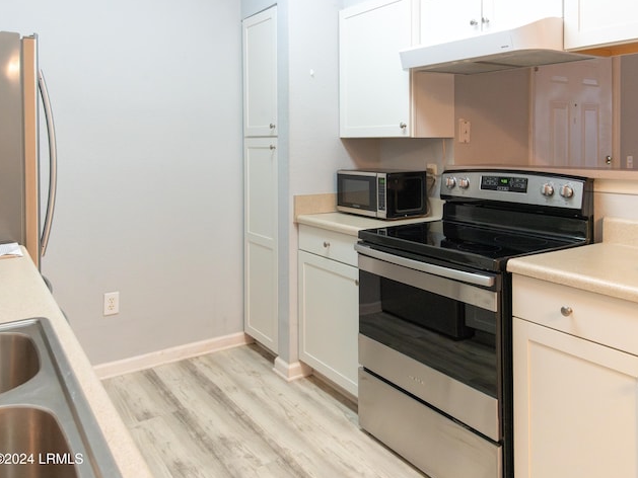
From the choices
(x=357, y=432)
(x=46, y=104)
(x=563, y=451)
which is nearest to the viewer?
(x=563, y=451)

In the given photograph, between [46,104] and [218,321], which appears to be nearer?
[46,104]

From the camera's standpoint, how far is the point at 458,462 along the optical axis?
1.97 metres

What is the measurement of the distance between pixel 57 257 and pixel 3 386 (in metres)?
1.81

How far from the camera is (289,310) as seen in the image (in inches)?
119

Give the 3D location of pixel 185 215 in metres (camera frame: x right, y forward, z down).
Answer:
(-0.75, 3.22, -0.13)

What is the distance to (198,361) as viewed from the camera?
329cm

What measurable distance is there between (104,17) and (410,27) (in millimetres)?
1531

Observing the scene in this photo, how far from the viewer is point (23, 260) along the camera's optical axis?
5.76 ft

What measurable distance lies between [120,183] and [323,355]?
1379mm

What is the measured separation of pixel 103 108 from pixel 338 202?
1290mm

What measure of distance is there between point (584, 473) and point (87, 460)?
1.44 m

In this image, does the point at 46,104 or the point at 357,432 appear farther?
the point at 357,432

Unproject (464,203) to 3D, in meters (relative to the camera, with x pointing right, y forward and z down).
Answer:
(0.65, 2.57, -0.16)

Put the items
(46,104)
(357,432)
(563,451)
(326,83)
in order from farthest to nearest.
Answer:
(326,83), (357,432), (46,104), (563,451)

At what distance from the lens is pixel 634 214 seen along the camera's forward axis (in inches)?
79.1

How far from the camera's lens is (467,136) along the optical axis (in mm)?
2767

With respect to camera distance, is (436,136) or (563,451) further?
(436,136)

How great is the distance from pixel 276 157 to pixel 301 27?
66 centimetres

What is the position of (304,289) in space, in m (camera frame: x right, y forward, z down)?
(-0.07, 2.95, 0.26)

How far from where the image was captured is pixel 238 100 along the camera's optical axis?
332 cm

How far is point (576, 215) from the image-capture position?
2.07 metres

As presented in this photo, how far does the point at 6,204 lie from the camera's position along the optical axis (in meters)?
1.95
